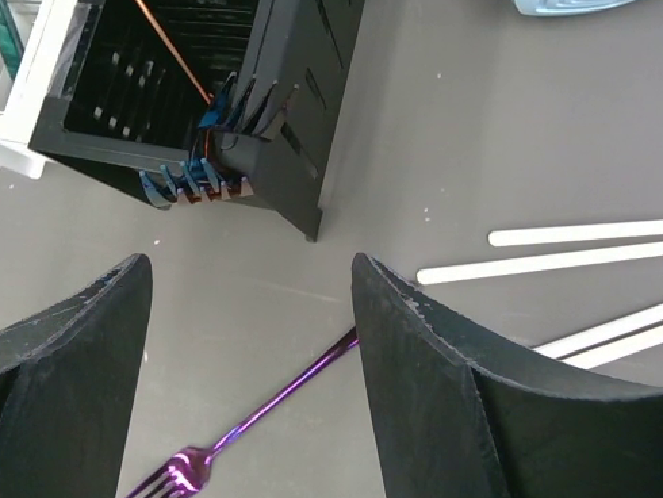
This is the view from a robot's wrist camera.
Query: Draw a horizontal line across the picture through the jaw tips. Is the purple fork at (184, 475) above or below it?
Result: below
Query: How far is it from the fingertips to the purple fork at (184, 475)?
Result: 21.3 cm
